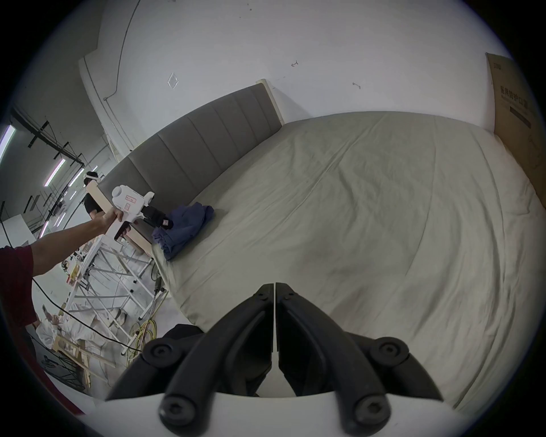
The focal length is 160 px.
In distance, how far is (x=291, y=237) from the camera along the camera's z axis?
0.977ft

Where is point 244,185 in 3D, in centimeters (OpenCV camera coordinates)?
(-9.4, -11.0, 53.0)

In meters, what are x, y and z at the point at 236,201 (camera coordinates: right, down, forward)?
(-0.111, -0.053, 0.481)

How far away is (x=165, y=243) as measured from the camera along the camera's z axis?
399 millimetres

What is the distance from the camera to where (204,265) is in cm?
33.6

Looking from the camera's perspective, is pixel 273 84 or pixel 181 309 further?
pixel 273 84

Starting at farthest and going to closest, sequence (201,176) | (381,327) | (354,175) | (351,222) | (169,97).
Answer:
(169,97), (201,176), (354,175), (351,222), (381,327)

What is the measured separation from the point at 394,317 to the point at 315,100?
44.88 inches

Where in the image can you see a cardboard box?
[514,118]

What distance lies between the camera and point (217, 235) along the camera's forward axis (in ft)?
1.292

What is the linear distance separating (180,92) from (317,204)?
209.8 centimetres

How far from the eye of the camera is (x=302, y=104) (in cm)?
91.0

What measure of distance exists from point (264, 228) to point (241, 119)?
2.480ft

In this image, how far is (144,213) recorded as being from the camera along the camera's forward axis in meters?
0.408

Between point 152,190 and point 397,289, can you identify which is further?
point 152,190

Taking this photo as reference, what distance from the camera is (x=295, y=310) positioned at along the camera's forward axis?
0.241 feet

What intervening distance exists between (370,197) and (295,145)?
0.439m

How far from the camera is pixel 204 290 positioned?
28.5 centimetres
